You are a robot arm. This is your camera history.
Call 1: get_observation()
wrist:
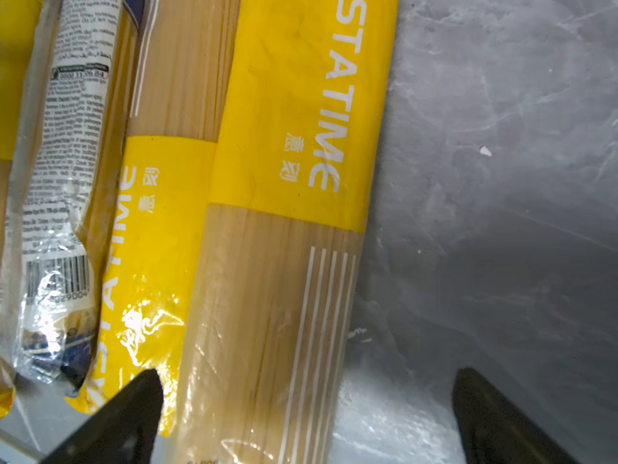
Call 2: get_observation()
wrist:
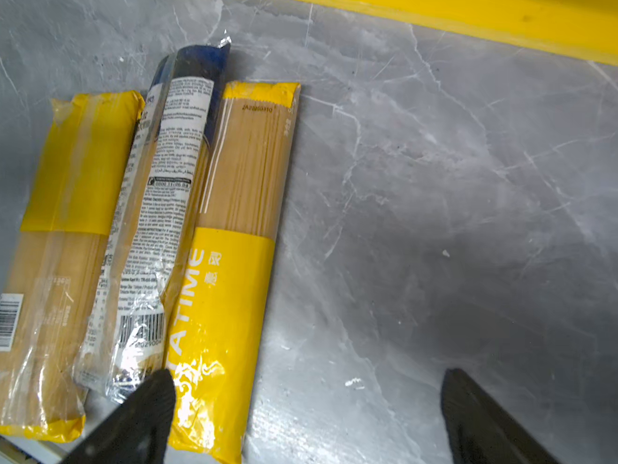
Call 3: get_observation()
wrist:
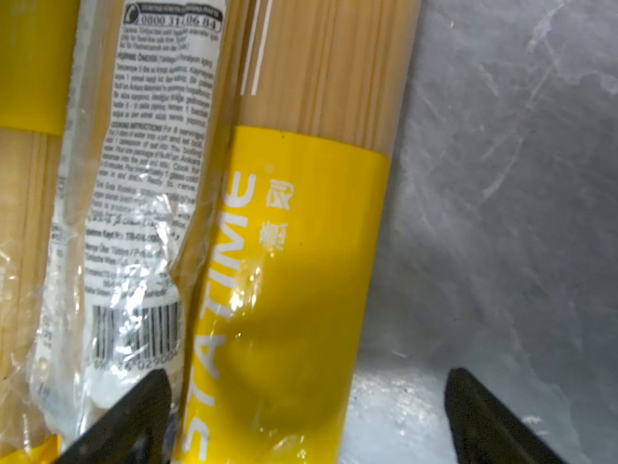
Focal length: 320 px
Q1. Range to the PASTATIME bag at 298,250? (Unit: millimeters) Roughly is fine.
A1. 108 millimetres

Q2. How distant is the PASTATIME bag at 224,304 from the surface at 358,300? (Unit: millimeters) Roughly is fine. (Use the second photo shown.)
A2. 100 millimetres

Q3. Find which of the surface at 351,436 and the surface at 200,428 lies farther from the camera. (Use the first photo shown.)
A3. the surface at 351,436

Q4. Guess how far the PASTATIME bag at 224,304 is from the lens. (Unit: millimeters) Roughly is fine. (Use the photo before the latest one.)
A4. 227 millimetres

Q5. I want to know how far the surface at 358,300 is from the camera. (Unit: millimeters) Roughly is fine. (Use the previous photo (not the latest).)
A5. 248 millimetres

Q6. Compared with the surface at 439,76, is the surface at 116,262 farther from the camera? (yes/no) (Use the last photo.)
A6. no

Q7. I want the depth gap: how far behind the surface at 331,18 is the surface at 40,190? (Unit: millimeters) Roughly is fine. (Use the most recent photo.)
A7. 25 millimetres

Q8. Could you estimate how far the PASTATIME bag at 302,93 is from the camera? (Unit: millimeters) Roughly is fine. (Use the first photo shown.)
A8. 153 millimetres

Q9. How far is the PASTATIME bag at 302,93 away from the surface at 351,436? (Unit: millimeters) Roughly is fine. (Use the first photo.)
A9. 166 millimetres

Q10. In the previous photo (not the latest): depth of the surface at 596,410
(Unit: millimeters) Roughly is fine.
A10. 220 millimetres

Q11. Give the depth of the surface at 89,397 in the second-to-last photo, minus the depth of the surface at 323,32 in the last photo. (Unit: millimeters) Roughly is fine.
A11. 152 millimetres

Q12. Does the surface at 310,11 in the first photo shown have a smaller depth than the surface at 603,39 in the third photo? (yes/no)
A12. no

